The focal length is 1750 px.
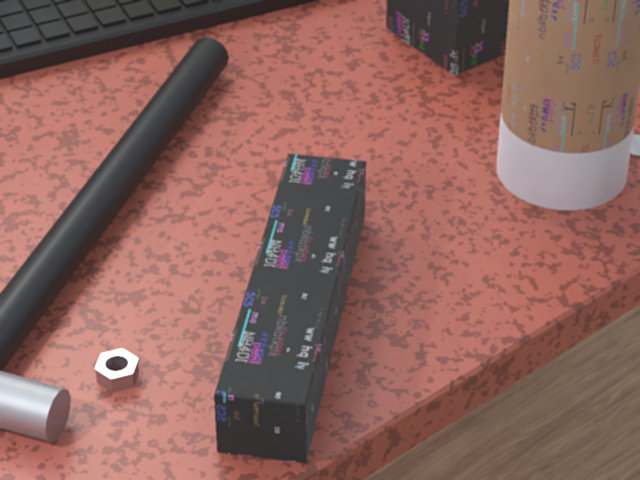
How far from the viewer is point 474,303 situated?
933 millimetres

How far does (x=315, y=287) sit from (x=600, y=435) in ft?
3.396

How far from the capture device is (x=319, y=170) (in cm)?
95.8

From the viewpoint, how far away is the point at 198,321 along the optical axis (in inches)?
36.30

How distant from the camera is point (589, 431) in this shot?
1.860m

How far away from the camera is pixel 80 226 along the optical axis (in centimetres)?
94.6

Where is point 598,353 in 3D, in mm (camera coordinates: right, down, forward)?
(311, 127, 1954)

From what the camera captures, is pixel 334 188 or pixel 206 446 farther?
pixel 334 188

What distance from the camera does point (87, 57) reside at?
1118 millimetres

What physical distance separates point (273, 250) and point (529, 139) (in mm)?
170

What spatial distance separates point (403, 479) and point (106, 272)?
90.6 cm

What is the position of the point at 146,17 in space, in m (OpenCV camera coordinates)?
(-0.112, -0.144, 1.129)

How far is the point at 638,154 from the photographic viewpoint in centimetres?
103.4

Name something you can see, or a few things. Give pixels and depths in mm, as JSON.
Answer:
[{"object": "box", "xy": [291, 311], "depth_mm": 867}]

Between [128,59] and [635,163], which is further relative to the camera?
[128,59]

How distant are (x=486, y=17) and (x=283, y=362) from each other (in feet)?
1.123

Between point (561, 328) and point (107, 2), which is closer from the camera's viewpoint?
point (561, 328)

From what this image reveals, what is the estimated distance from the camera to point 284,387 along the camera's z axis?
825mm
